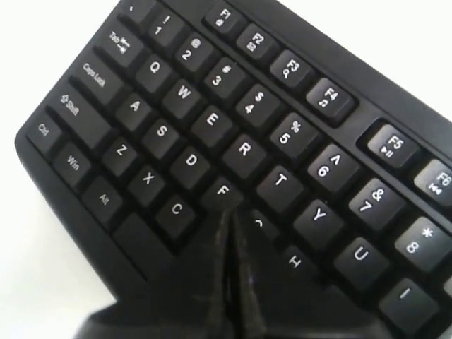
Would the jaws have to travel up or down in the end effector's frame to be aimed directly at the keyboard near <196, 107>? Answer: Go up.
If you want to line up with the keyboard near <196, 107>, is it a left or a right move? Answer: Confirmed: left.
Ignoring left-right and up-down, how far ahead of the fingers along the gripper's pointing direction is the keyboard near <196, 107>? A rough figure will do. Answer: 5 centimeters along the approach axis.
